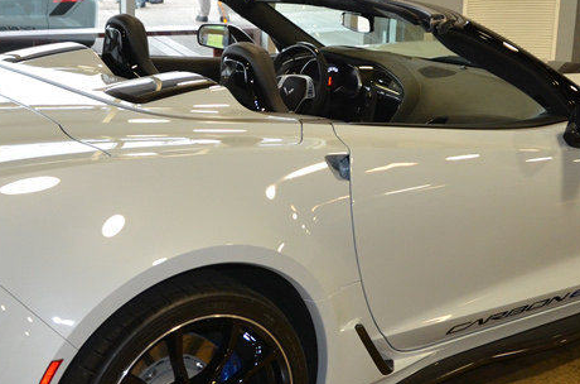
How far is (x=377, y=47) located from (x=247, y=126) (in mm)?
941

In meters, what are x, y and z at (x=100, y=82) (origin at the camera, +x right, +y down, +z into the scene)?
(-0.51, -0.29, 2.64)

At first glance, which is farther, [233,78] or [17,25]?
[17,25]

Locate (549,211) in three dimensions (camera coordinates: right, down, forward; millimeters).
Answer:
(728, 56, 2804)

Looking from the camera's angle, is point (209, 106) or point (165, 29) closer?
point (209, 106)

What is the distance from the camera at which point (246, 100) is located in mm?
2599

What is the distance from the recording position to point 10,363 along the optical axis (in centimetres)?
185

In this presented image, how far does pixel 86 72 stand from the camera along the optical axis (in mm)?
2798

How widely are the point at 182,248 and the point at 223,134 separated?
0.36 meters

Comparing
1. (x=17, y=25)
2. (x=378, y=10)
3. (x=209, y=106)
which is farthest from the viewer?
(x=17, y=25)

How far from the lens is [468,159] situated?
2595mm

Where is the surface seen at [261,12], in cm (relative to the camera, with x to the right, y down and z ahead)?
(-10, -61, 337)

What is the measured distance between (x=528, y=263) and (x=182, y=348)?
1.17 metres

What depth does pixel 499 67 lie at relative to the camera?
2826 millimetres

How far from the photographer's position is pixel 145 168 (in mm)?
2065

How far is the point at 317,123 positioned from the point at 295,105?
412 mm

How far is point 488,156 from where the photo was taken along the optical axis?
2.64 meters

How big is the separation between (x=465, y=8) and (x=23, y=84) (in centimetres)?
599

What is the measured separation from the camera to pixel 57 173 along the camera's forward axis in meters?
1.97

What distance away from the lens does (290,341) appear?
7.30 ft

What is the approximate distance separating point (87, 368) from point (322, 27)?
64.8 inches

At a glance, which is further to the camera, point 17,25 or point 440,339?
point 17,25

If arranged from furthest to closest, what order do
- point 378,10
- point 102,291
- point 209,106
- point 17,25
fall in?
point 17,25, point 378,10, point 209,106, point 102,291
